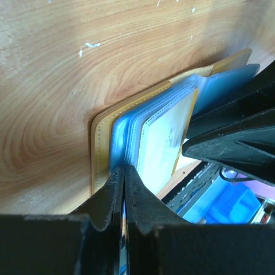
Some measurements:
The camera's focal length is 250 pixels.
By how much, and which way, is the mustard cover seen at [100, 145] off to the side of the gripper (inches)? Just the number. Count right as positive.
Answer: -0.4
